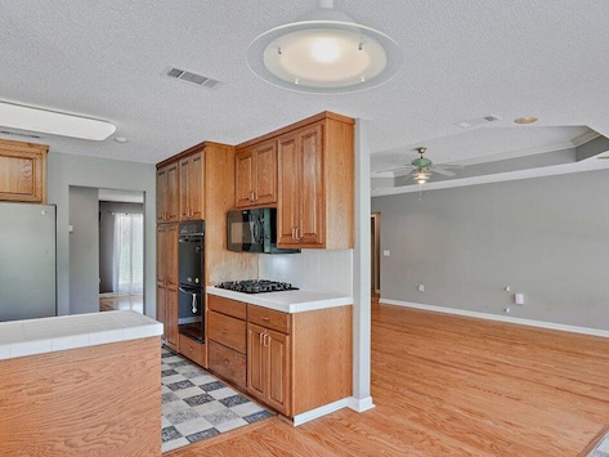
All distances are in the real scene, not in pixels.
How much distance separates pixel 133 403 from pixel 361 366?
1.68m

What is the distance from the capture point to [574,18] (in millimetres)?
1719

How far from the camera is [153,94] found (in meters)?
2.78

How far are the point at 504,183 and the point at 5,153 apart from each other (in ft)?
21.6

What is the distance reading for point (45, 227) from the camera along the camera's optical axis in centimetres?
384

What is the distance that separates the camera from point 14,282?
368 cm

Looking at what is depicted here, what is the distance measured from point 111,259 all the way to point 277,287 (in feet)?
24.1

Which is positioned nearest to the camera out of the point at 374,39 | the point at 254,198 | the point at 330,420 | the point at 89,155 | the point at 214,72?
the point at 374,39

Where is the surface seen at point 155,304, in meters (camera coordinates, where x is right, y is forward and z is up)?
(-1.91, 5.22, -0.99)

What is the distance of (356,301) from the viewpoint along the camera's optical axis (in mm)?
3151

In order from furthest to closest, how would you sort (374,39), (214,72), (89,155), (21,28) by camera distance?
(89,155), (214,72), (21,28), (374,39)

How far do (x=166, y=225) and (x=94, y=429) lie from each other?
3.12m

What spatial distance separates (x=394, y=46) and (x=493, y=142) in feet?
14.0

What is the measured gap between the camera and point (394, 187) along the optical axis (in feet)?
24.3

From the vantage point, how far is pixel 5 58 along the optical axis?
89.9 inches

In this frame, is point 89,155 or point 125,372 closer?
point 125,372

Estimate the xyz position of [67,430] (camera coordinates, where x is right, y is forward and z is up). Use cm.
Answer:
(-111, 191, -95)

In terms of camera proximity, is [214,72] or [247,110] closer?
[214,72]

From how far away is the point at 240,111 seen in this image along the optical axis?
308cm

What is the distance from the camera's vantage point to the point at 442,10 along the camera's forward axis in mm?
1701

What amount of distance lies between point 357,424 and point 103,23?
2.85m

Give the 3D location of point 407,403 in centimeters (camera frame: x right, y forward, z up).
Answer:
(86, 320, -146)
